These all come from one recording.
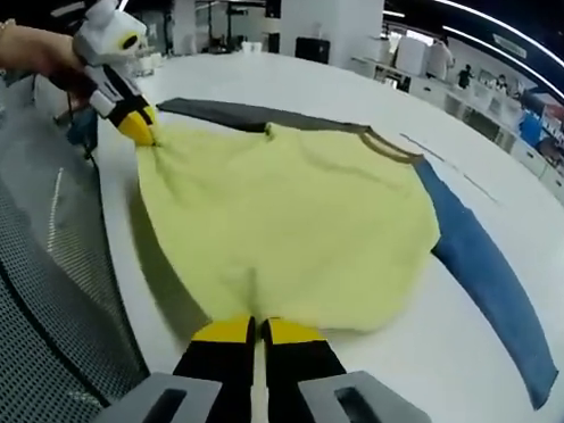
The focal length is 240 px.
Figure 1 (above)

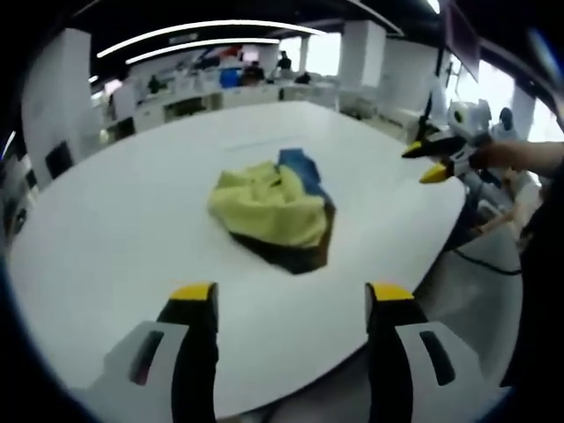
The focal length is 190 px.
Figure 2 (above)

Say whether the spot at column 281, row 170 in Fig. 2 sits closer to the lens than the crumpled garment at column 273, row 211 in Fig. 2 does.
No.

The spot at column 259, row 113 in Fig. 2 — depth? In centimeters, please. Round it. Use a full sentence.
The depth of the spot at column 259, row 113 in Fig. 2 is 89cm.

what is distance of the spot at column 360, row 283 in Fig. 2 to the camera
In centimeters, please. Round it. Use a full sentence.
The spot at column 360, row 283 in Fig. 2 is at a depth of 25cm.

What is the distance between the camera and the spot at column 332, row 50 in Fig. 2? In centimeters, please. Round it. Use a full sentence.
Relative to the camera, the spot at column 332, row 50 in Fig. 2 sits at a depth of 444cm.

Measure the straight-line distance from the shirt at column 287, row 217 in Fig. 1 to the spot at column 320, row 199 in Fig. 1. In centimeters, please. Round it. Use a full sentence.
Measured point to point, the shirt at column 287, row 217 in Fig. 1 and the spot at column 320, row 199 in Fig. 1 are 5cm apart.

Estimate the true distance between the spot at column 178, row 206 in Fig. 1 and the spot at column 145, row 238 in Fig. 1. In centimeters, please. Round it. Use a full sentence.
The distance from the spot at column 178, row 206 in Fig. 1 to the spot at column 145, row 238 in Fig. 1 is 5cm.

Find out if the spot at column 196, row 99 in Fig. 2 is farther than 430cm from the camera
No.

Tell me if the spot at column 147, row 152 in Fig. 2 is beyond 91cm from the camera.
No.

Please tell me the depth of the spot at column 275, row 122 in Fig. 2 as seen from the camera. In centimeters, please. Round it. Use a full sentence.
The spot at column 275, row 122 in Fig. 2 lies at roughly 77cm from the camera.

